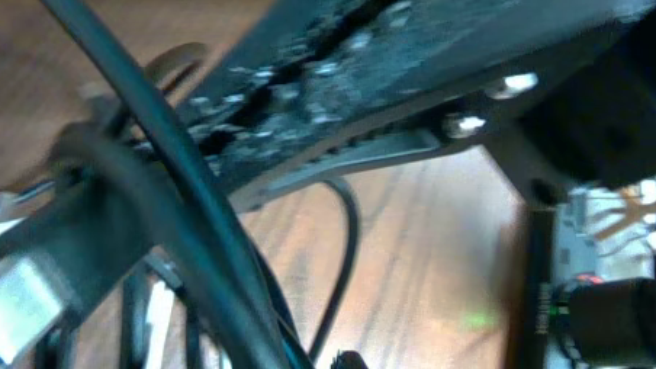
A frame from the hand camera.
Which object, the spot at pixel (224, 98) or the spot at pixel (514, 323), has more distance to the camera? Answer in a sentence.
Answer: The spot at pixel (514, 323) is deeper.
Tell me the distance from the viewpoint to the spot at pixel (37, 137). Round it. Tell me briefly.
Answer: Roughly 21cm.
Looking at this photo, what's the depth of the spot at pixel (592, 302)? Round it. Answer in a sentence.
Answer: The depth is 34cm.
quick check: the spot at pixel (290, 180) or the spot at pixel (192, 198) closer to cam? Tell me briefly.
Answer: Looks like the spot at pixel (192, 198).
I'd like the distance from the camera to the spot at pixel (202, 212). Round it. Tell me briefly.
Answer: Looks like 7cm.
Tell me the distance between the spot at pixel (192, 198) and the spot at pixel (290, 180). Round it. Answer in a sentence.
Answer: I'd say 3cm.
